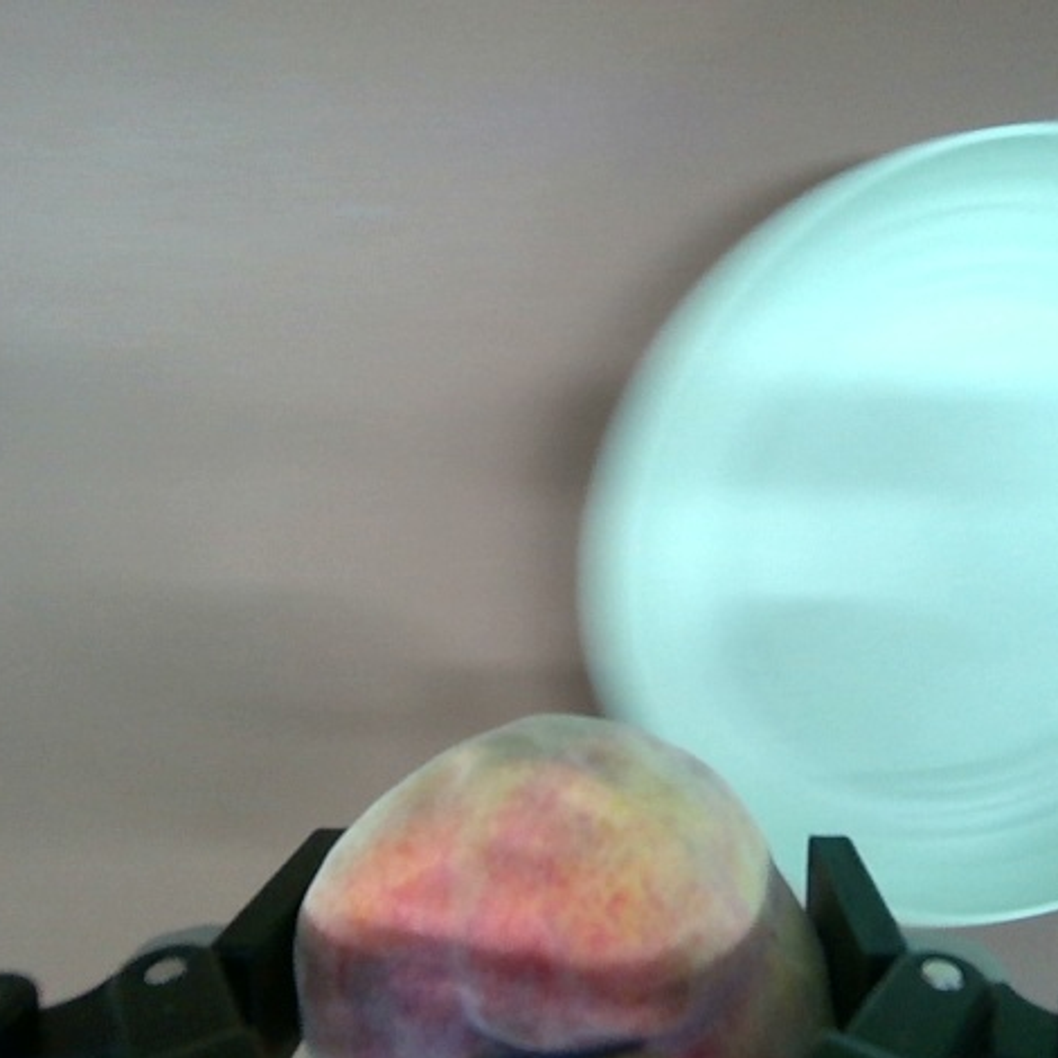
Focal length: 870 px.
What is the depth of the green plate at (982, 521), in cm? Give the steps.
Actual size ~ 22.6 cm
Opposite edges: (970, 133), (970, 924)
Size in the image = 924 - 133 = 791 px
Depth = focal length * actual size / size in the image = 870 * 22.6 / 791 = 24.9 cm
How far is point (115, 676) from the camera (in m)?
0.25
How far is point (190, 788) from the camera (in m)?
0.26
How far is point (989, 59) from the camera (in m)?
0.23
